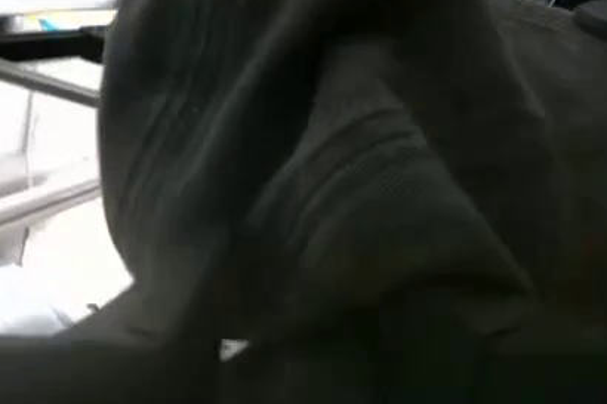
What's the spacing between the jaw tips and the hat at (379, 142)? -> 31 millimetres
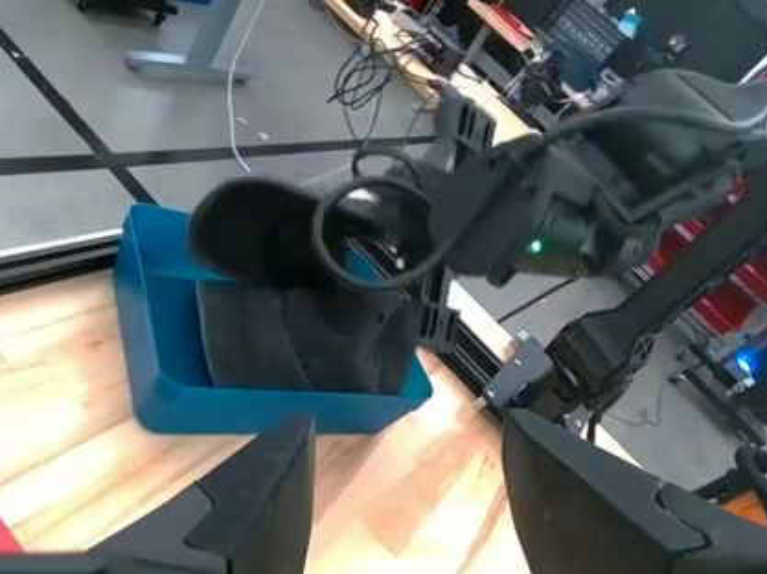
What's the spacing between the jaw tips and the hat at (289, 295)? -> 382 millimetres
